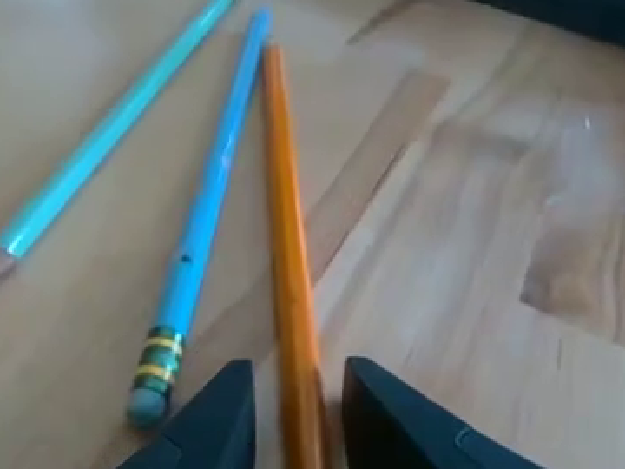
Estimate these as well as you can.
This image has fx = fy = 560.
Which side of the image would the orange pencil at <283, 268> move toward on its way to the teal pencil at <110, 138>, the left or the right?
Answer:
left
Can you confirm whether the blue pencil at <207, 198> is to the right of the gripper? (Y/N)
Answer:
N
i'm wondering: would 3 centimetres forward leave the fingertips short of the teal pencil at <110, 138>? (Y/N)
Answer:
Y
Up or down: where is the teal pencil at <110, 138> in the image relative to the orange pencil at <283, 268>?
Answer:
up
